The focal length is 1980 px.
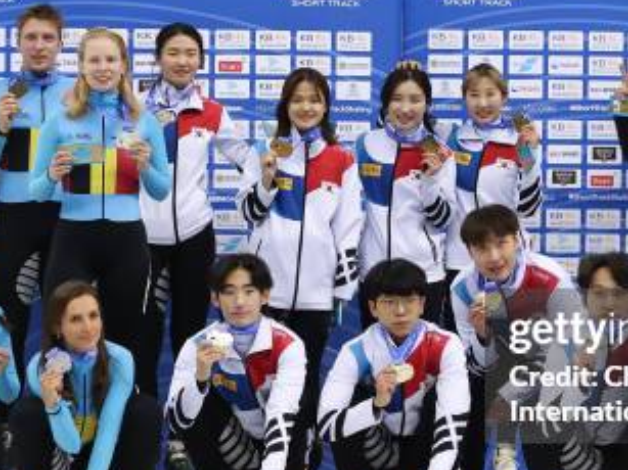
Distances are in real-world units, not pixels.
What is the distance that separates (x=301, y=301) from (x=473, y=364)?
2.40 ft

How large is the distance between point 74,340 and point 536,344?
5.53 ft

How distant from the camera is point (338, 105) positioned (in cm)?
838

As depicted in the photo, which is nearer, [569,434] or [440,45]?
[569,434]

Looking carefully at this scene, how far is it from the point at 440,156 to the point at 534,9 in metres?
1.00

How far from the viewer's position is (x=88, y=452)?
6.88 meters

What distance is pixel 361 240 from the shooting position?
799 cm

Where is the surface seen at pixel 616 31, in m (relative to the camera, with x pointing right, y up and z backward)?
(1.28, 0.86, -8.31)

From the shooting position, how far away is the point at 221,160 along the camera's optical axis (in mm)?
8373

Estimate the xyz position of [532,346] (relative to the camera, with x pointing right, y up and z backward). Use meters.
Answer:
(0.80, -0.41, -7.23)

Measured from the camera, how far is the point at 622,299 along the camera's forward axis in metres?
7.17

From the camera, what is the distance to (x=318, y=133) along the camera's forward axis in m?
7.77

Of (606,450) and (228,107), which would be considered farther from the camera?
(228,107)

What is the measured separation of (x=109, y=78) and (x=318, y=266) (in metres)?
1.09

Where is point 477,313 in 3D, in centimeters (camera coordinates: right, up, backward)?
(61, -29, -731)

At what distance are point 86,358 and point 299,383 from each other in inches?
29.7

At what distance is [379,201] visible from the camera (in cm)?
789

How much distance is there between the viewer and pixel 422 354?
702 centimetres

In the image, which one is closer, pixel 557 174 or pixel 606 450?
pixel 606 450

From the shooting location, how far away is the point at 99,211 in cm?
757

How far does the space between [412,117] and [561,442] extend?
1.52 metres
